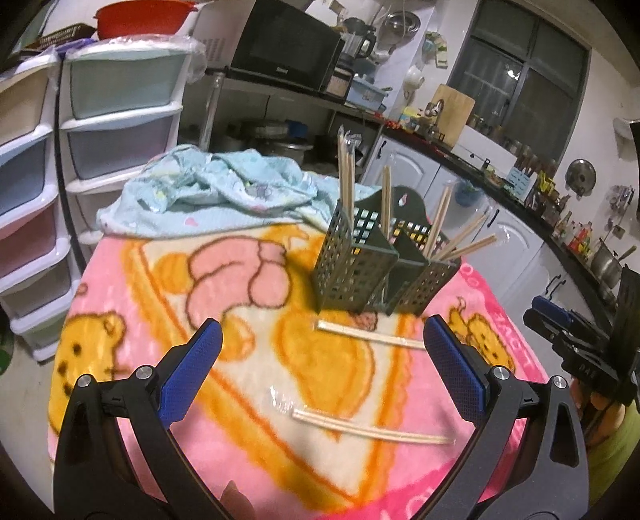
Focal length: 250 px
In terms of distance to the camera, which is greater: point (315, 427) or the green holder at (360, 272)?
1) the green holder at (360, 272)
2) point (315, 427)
1)
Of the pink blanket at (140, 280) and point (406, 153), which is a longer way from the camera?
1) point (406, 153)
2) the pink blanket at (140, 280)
1)
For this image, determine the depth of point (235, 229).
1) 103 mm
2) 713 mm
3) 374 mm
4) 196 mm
3)
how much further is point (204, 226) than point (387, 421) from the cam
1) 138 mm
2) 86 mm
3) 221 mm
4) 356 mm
1)
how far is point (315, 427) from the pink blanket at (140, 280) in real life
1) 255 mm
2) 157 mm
1)
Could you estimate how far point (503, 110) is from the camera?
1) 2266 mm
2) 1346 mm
2)
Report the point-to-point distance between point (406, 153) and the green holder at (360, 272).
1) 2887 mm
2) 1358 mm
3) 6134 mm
2)
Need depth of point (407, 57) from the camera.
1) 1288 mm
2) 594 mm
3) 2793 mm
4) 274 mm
1)
